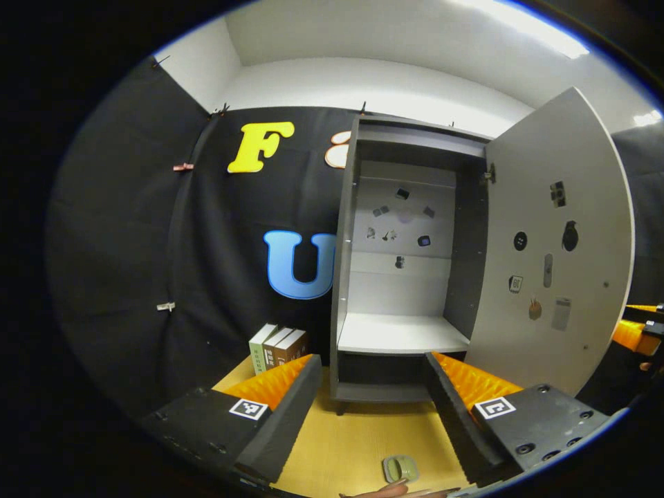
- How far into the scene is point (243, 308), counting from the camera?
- 36.7 inches
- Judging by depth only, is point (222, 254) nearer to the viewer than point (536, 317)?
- no
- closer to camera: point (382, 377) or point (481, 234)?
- point (481, 234)
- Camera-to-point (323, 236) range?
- 37.8 inches
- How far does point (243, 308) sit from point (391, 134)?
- 37.9 inches
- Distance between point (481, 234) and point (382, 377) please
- 22.4 inches
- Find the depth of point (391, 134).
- 19.5 inches
